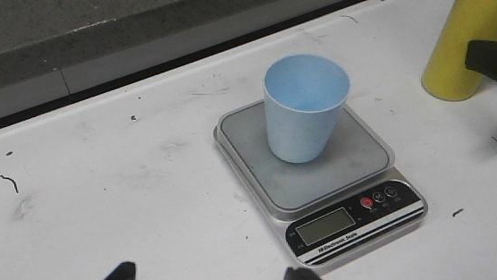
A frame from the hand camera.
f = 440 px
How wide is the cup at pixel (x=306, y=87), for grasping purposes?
65 mm
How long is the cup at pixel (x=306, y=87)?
99 mm
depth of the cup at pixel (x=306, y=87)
425 mm
